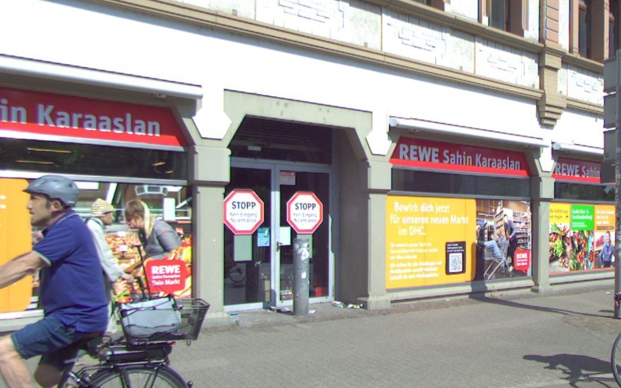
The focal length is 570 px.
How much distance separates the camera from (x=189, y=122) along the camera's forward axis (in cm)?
813

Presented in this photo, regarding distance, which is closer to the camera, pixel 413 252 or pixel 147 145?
pixel 147 145

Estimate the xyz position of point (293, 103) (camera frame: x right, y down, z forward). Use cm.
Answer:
(-24, -132, 895)

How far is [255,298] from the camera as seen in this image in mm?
10534

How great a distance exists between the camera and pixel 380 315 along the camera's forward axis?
891cm

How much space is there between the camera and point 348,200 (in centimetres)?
1017

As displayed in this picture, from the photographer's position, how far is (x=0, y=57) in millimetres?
6908

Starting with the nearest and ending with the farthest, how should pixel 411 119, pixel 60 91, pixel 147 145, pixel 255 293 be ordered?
pixel 60 91, pixel 147 145, pixel 411 119, pixel 255 293

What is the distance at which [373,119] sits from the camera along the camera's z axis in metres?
9.68

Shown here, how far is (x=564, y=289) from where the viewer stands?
12359 millimetres

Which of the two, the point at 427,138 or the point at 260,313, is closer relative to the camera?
the point at 260,313

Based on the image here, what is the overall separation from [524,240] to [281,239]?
5229mm

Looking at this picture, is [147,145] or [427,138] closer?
[147,145]

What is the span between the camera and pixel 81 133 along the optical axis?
301 inches

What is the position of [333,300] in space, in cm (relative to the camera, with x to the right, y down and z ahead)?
(43, 185, 1027)

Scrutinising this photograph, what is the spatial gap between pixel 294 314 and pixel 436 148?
4.17 meters

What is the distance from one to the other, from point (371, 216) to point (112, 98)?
425 centimetres

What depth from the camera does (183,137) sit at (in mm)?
8291

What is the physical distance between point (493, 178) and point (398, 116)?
467 centimetres

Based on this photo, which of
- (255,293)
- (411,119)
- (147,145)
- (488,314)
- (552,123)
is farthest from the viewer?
(552,123)

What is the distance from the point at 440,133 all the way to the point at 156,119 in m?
5.06

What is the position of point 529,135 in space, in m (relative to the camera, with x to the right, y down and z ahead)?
(4.64, -1.19, 11.62)

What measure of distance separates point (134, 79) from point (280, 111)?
2.14m
